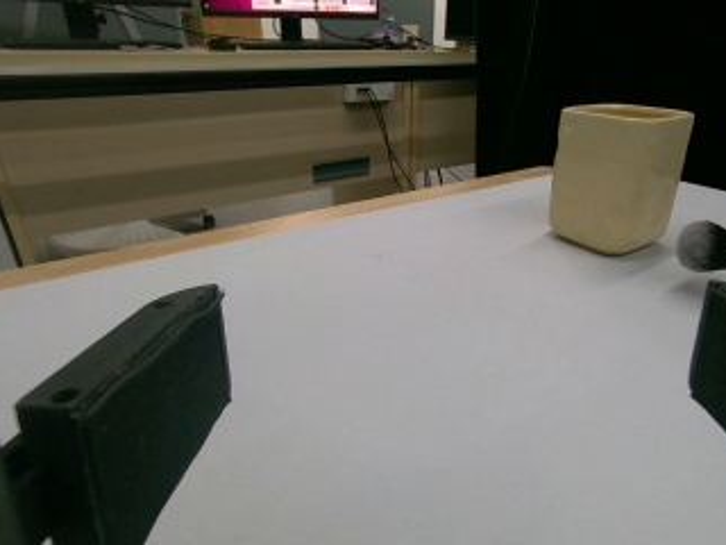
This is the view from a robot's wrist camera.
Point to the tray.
Not found
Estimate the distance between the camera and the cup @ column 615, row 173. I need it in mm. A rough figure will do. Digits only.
357
